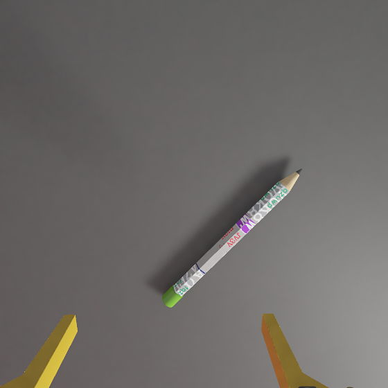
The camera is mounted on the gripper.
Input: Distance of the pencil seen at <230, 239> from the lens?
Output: 0.184 m.
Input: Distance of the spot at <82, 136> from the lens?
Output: 0.169 m.
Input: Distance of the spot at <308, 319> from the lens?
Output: 0.221 m.
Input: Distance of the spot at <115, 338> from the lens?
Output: 0.220 m.
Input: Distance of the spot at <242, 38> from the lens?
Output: 0.155 m.
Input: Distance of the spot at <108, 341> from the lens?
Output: 0.221 m.
